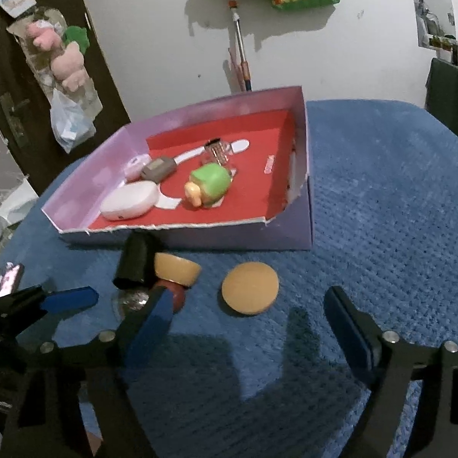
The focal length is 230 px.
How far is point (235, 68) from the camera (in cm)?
101.2
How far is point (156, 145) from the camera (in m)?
0.375
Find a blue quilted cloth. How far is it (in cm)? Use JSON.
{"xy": [423, 238], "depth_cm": 15.2}
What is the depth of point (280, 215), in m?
0.146
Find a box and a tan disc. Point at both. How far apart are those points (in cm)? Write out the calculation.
Box: at (266, 114), depth ≈ 30.4 cm
Tan disc: at (249, 288), depth ≈ 14.7 cm
Offset across the image ≈ 20.0 cm
Depth offset = 30.4 - 14.7 = 15.7 cm
Straight-line distance = √(offset across the image² + depth offset²) = √(20.0² + 15.7²) = 25.4 cm
